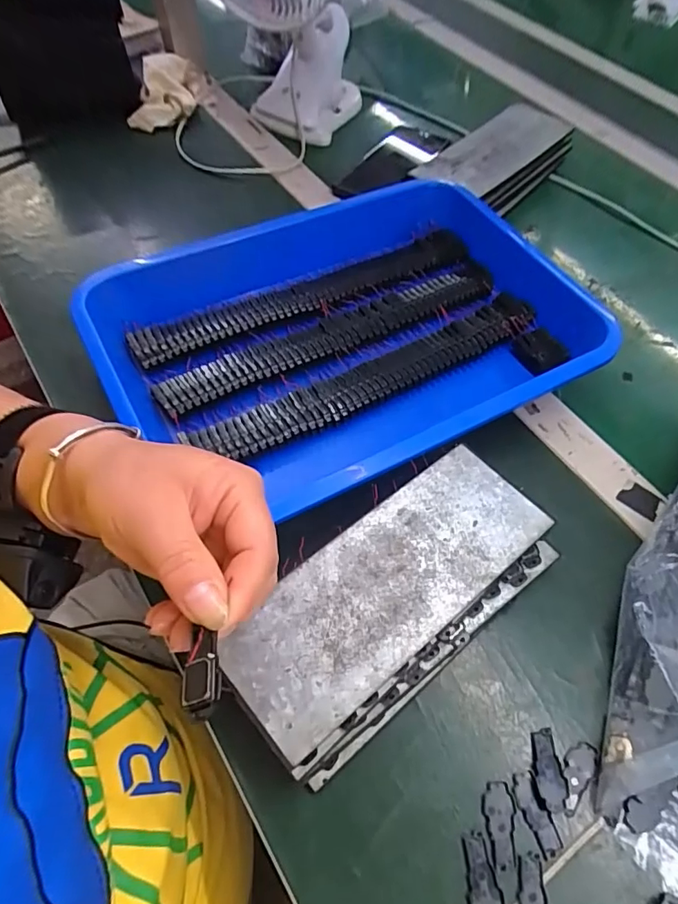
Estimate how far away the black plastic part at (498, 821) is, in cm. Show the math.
Endpoints: (492, 781), (509, 869)
Physical size ≈ 4.6 cm
Size in pixels = √((509 - 492)² + (869 - 781)²) = 90 px
Focal length ≈ 520 px
Distance = focal length × physical size / size in pixels = 520 × 4.6 / 90 = 26.6 cm
